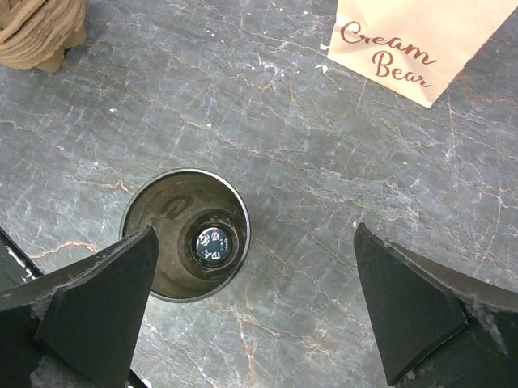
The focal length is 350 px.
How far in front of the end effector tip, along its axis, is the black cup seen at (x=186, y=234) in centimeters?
8.3 cm.
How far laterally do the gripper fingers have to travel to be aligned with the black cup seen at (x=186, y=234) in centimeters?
Left 6.1 cm.
